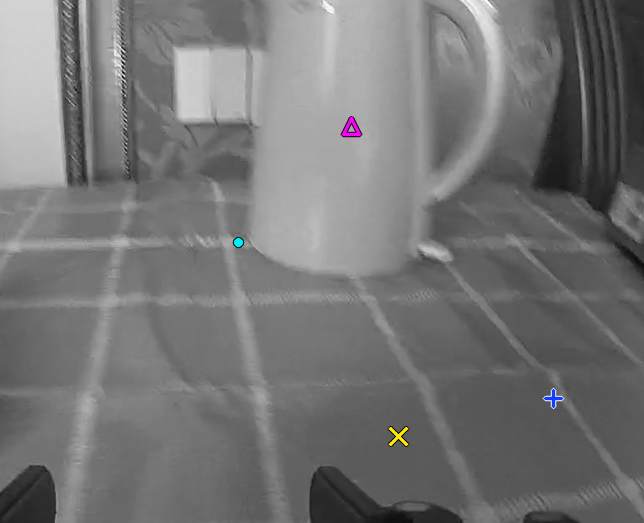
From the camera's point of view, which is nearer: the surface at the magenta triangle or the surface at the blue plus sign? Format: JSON {"value": "surface at the blue plus sign"}
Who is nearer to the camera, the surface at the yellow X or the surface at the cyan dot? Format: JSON {"value": "surface at the yellow X"}
